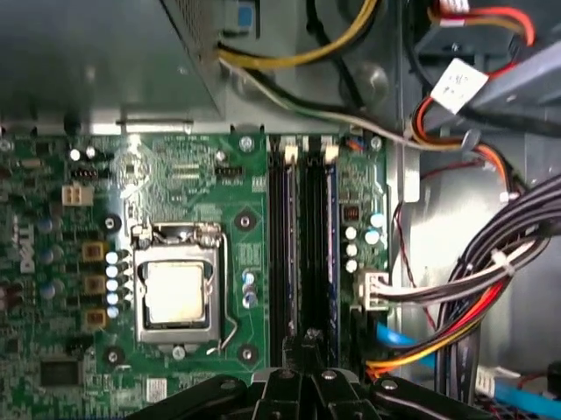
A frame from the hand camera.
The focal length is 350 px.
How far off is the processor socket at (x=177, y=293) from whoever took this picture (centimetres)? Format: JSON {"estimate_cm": 18.8}
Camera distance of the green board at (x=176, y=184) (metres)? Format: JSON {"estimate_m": 0.193}
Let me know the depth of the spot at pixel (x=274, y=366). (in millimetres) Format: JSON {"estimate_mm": 191}
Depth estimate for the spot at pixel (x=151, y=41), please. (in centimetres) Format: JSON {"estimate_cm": 10.4}
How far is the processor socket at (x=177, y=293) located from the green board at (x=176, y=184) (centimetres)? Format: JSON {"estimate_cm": 6.0}
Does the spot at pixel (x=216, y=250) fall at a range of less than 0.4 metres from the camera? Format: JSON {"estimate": true}
